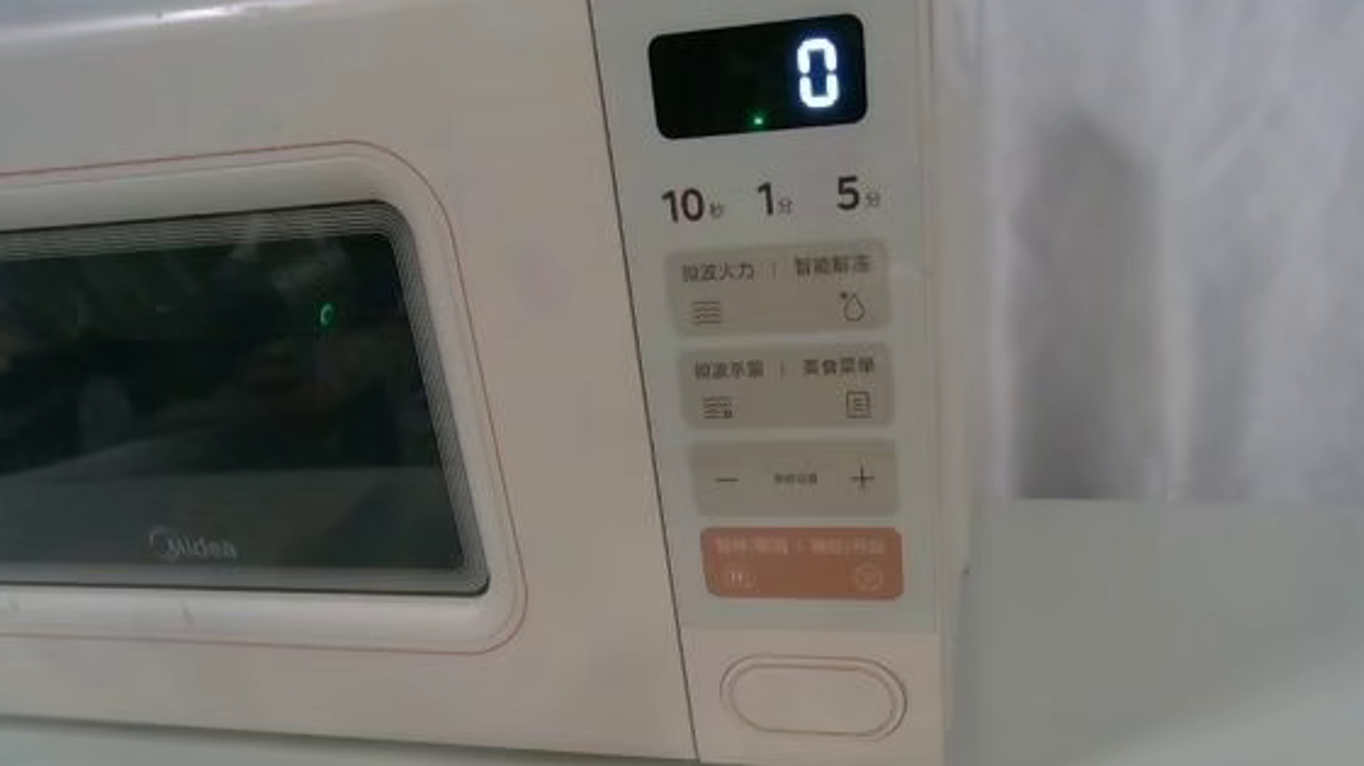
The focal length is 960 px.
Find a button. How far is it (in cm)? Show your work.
Position in the image: (818, 696)
Edges: (722, 690), (904, 701)
Apparent size = sqrt((904 - 722)**2 + (701 - 690)**2) = 182 px
Physical size ~ 5.7 cm
Depth = focal length * physical size / apparent size = 960 * 5.7 / 182 = 30.1 cm
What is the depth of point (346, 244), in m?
0.272
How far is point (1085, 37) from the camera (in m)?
0.507
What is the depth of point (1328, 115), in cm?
49.5
